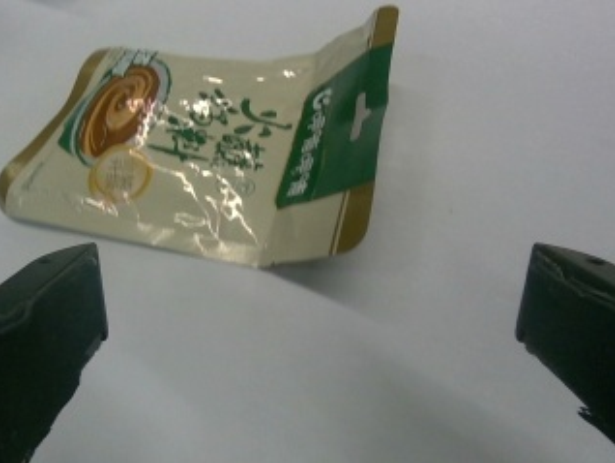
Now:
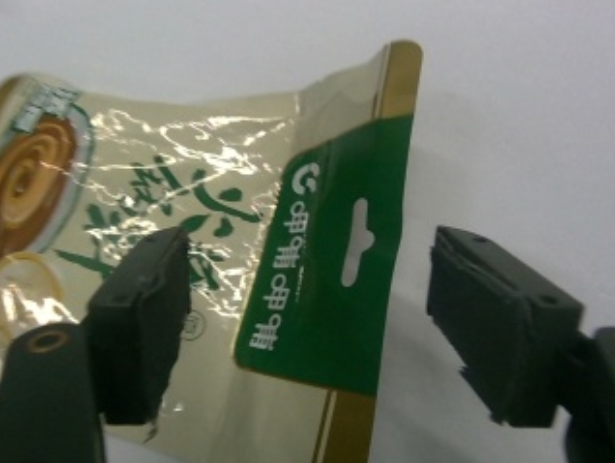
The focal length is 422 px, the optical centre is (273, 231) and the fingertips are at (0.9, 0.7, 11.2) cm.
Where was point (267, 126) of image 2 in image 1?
[293, 74]
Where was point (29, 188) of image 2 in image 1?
[127, 106]
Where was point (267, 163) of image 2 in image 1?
[294, 95]
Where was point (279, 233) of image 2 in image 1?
[304, 132]
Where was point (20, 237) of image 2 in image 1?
[119, 137]
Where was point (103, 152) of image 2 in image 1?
[178, 86]
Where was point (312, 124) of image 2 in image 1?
[325, 69]
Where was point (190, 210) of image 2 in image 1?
[240, 122]
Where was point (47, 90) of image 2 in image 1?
[133, 49]
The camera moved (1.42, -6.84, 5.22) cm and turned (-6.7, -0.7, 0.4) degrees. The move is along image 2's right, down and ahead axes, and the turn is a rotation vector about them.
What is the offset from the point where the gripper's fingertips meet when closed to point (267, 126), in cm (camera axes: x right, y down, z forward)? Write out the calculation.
Same point in image 1: (293, 74)
Lens distortion: small
Corrected for the turn = (293, 74) rotated by (6.7, 0.7, -0.4) degrees = (298, 15)
Parallax in y = 15 − 126 = -111 px
Pixels from centre = 15 − 231 = -216 px
Depth = (focal length × move down − pixels from centre × move ahead) / parallax = (422 × (-6.84) − (-216) × 5.22) / (-111) = (-2886.48 − (-1127.52)) / (-111) = -1758.96 / (-111) = 15.8 cm
Right of the camera = (x − centre x) × depth / focal length = (267 − 273) × 15.8 / 422 = -0.2 cm
Down from the camera = (y − centre y) × depth / focal length = (126 − 231) × 15.8 / 422 = -3.9 cm
Offset = (right, down, depth) − fingertips = (-0.2, -3.9, 15.8) − (0.9, 0.7, 11.2) = (-1.1, -4.6, 4.6) cm
Between the fingers? no
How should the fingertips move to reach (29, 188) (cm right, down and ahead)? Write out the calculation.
Same point in image 1: (127, 106)
Lens distortion: small
Corrected for the turn = (127, 106) rotated by (6.7, 0.7, -0.4) degrees = (126, 52)
Parallax in y = 52 − 188 = -136 px
Pixels from centre = 52 − 231 = -179 px
Depth = (focal length × move down − pixels from centre × move ahead) / parallax = (422 × (-6.84) − (-179) × 5.22) / (-136) = (-2886.48 − (-934.38)) / (-136) = -1952.1 / (-136) = 14.4 cm
Right of the camera = (x − centre x) × depth / focal length = (29 − 273) × 14.4 / 422 = -8.3 cm
Down from the camera = (y − centre y) × depth / focal length = (188 − 231) × 14.4 / 422 = -1.5 cm
Offset = (right, down, depth) − fingertips = (-8.3, -1.5, 14.4) − (0.9, 0.7, 11.2) = (-9.2, -2.2, 3.2) cm
Between the fingers? no
